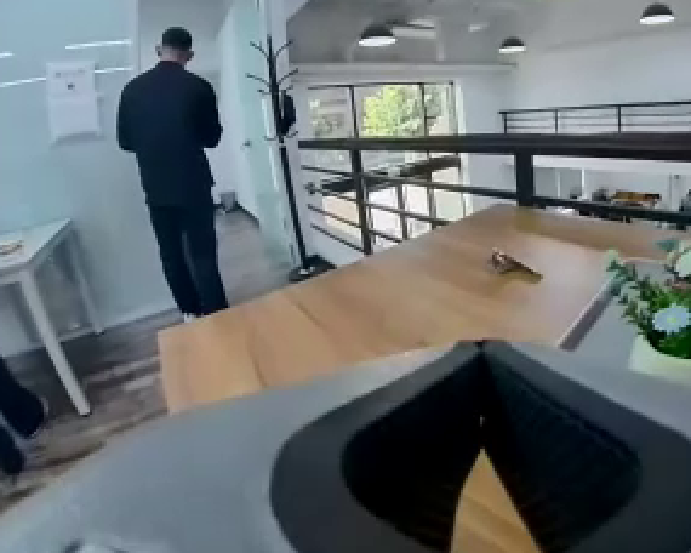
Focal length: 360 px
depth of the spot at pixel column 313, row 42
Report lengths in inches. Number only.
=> 207.8
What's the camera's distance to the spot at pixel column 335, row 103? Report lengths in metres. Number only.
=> 6.510
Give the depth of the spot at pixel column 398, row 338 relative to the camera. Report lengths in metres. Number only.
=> 0.627
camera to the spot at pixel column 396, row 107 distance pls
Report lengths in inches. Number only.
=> 274.7
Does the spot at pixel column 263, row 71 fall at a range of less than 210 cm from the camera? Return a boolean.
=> False
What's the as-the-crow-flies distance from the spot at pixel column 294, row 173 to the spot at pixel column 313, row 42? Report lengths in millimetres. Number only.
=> 3783
